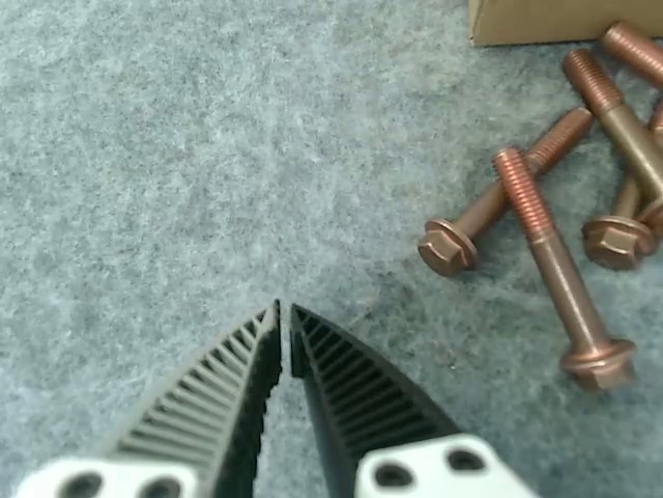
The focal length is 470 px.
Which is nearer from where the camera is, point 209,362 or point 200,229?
point 209,362

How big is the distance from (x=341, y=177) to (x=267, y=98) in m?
0.04

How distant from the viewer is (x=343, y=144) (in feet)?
0.54

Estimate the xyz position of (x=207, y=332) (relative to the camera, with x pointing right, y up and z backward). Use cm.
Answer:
(-4.1, -2.6, -15.5)

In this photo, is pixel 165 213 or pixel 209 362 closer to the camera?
pixel 209 362

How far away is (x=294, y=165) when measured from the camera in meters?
0.17

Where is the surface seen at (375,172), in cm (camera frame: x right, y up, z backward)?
(1.5, 2.7, -16.0)

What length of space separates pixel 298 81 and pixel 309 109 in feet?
0.04

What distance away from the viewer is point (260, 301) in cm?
15.5

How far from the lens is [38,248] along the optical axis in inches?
6.73

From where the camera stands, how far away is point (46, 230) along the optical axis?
17.2 cm

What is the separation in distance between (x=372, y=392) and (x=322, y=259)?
0.07 m

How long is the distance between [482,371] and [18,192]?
0.18 metres

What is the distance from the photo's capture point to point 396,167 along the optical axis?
0.525 ft

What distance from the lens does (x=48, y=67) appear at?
0.19m

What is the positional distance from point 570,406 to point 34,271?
184 millimetres

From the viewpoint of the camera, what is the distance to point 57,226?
0.17 metres

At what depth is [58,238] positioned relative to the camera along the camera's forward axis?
0.17 m

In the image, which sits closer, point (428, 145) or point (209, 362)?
point (209, 362)

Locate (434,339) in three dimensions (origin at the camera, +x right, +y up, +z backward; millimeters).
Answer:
(32, -27, -146)

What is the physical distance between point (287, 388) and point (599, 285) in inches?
3.99
